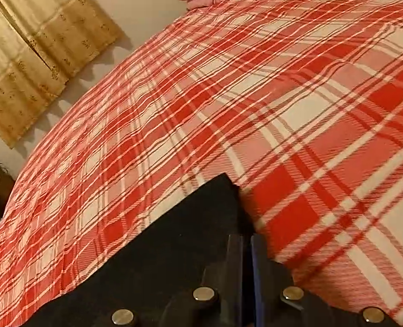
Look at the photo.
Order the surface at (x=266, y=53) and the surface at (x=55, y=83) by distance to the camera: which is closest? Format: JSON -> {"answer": "surface at (x=266, y=53)"}
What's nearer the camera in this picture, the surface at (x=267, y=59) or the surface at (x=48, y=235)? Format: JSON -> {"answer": "surface at (x=267, y=59)"}
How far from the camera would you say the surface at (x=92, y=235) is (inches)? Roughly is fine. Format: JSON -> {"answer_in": 15}
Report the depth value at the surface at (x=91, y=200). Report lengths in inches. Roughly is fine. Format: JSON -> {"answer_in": 18}
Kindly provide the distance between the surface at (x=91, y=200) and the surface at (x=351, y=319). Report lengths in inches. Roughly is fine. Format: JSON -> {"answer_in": 19}
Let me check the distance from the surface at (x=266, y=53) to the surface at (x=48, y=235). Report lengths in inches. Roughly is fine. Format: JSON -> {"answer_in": 23}
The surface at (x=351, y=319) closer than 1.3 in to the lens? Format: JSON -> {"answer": false}
